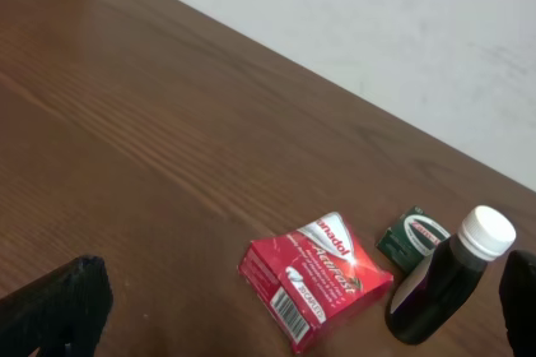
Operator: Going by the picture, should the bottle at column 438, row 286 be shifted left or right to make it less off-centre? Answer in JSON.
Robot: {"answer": "left"}
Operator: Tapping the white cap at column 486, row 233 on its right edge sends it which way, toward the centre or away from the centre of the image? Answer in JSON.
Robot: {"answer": "toward the centre"}
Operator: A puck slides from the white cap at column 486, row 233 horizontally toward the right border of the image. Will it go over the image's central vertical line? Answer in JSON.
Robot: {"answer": "no"}
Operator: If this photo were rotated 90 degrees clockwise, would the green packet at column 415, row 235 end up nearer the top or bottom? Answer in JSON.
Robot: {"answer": "bottom"}
